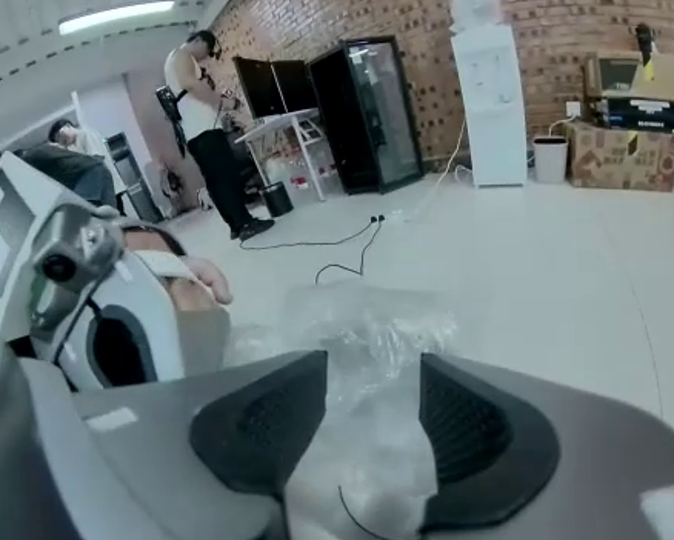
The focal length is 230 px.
The range from the camera to the surface at (x=407, y=117) is 134.7 cm.
The surface at (x=519, y=179) is at a depth of 94.6 cm.
From the lens, the surface at (x=219, y=225) is about 253.5 cm away.
The 3D distance between the surface at (x=534, y=83) and the surface at (x=380, y=273) comes to 148.8 cm.
